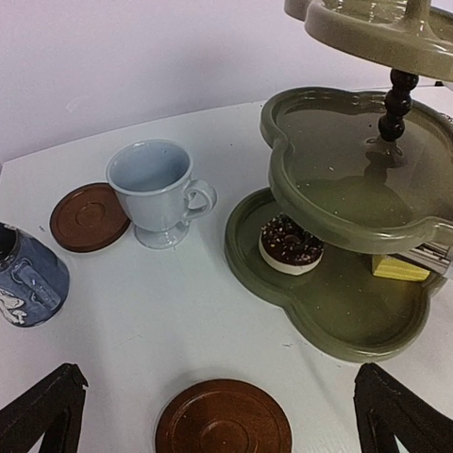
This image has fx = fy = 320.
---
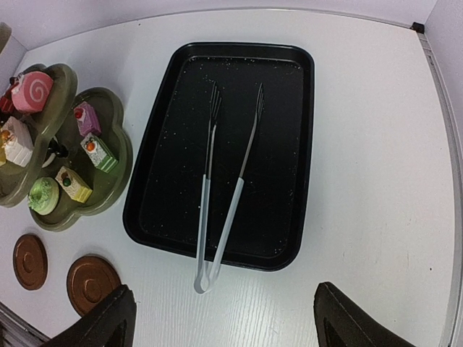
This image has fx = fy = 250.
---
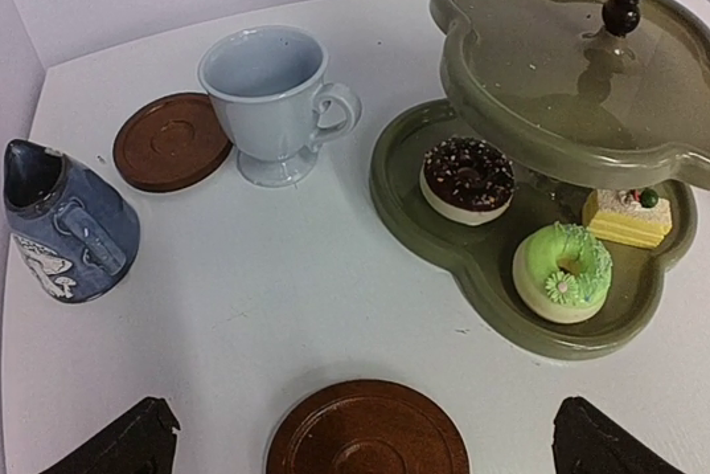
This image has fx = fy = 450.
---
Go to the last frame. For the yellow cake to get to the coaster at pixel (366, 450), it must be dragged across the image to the left.
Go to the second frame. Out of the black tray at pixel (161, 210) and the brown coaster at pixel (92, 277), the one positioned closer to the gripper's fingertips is the black tray.
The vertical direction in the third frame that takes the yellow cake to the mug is up.
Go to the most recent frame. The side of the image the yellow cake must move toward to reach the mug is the left.
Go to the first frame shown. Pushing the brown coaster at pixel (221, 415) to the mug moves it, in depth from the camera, farther
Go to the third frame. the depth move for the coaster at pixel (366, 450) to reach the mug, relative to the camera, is farther
